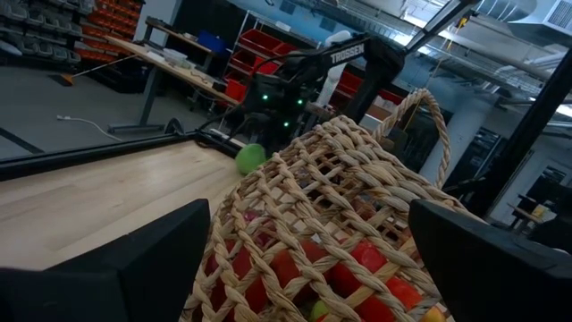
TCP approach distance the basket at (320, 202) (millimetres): 70
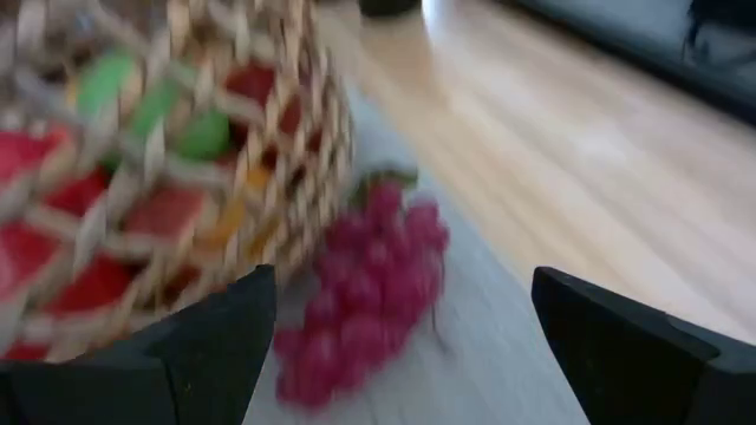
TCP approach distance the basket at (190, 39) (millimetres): 32
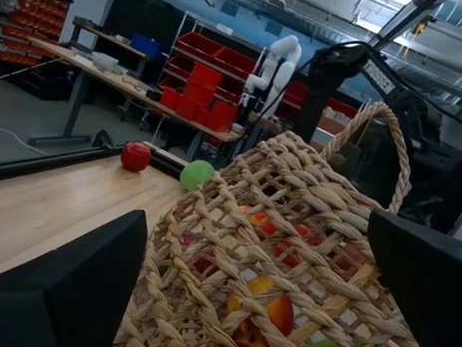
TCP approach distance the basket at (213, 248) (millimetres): 56
